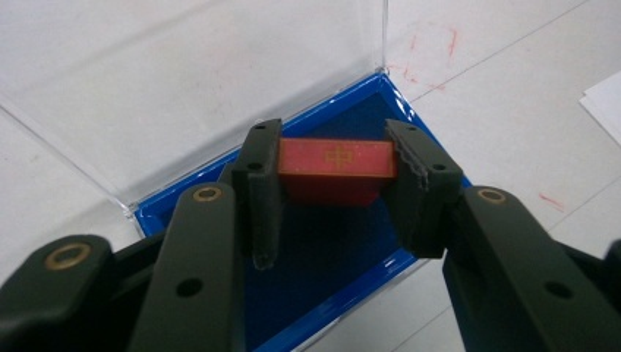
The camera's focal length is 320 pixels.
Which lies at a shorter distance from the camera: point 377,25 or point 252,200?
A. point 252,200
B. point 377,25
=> A.
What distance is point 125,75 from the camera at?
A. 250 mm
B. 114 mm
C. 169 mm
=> C.
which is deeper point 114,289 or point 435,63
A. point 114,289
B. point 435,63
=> B.
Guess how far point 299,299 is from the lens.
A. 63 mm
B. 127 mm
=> B.
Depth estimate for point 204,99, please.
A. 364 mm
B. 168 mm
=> B.
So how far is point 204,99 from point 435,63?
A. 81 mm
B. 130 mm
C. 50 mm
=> B.
